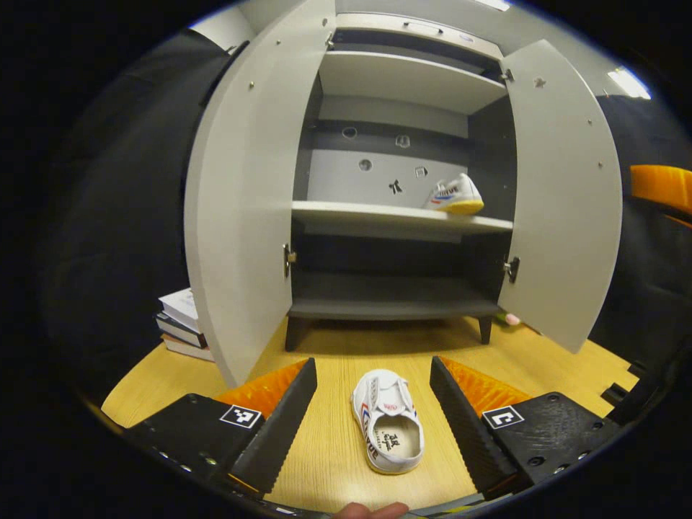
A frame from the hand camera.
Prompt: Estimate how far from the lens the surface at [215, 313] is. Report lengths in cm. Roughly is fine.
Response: Somewhere near 16 cm.

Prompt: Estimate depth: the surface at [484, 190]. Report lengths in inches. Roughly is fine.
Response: Depth: 19 in.

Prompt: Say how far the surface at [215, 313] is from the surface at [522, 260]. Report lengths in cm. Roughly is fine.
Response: Straight line: 47 cm.

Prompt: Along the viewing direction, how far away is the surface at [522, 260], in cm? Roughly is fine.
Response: Around 34 cm.

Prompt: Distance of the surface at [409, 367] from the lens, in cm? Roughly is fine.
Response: About 37 cm from the camera.

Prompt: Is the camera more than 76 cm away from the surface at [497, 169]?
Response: No.

